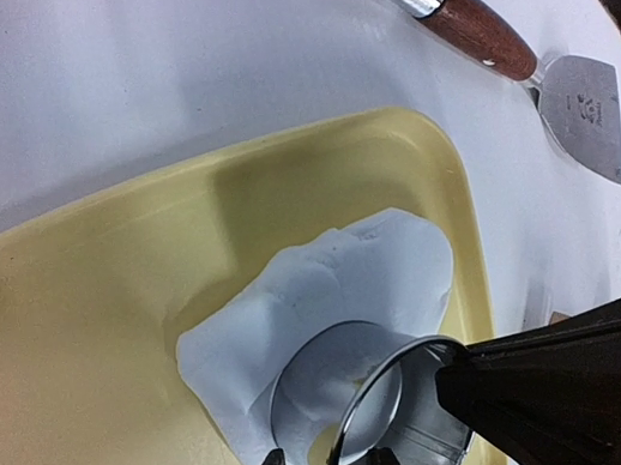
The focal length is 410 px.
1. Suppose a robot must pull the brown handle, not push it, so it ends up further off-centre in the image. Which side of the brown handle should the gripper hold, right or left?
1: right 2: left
1
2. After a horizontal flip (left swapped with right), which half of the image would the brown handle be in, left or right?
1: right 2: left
2
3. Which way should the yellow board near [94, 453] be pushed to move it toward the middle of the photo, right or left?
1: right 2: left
1
